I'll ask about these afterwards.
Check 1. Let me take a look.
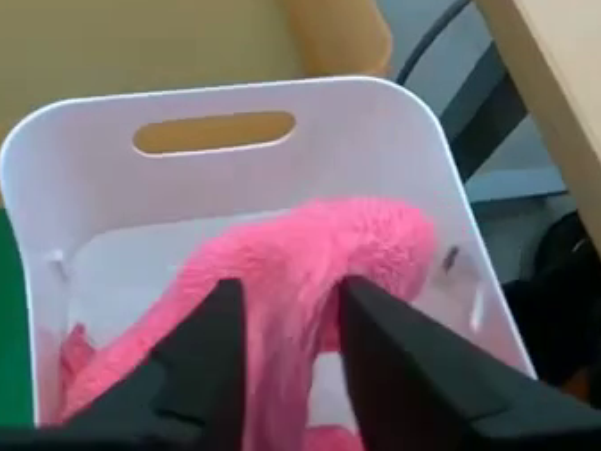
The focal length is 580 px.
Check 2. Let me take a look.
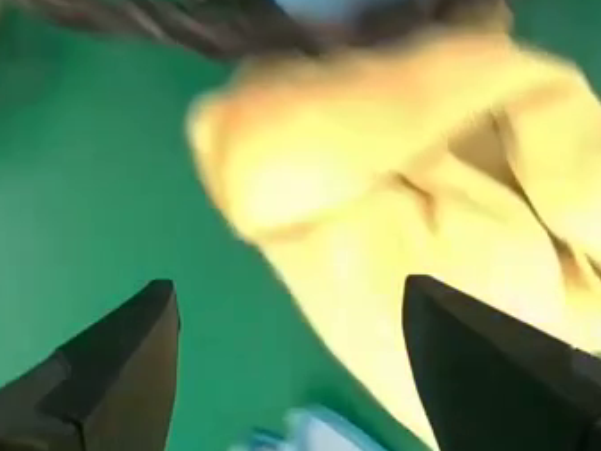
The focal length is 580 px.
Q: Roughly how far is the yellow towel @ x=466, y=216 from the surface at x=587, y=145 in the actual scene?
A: 1.9 in
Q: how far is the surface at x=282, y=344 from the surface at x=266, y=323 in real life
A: 0.5 in
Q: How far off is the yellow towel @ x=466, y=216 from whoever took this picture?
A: 9.1 in
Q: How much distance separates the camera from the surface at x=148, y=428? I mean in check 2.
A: 3.2 in
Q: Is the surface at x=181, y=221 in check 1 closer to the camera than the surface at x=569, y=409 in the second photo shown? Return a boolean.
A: False
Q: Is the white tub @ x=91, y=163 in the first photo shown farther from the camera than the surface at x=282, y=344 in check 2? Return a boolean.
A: False
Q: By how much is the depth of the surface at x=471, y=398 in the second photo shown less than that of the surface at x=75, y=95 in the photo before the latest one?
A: 7.1 in
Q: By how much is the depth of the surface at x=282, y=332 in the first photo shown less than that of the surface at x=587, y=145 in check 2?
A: 3.8 in
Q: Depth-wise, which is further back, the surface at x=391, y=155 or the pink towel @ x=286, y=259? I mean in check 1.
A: The surface at x=391, y=155
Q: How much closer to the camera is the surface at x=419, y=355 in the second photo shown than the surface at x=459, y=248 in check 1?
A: 3.6 in
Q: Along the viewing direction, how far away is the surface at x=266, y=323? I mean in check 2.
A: 10.4 in
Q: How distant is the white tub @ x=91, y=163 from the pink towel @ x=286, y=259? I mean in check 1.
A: 4.3 in
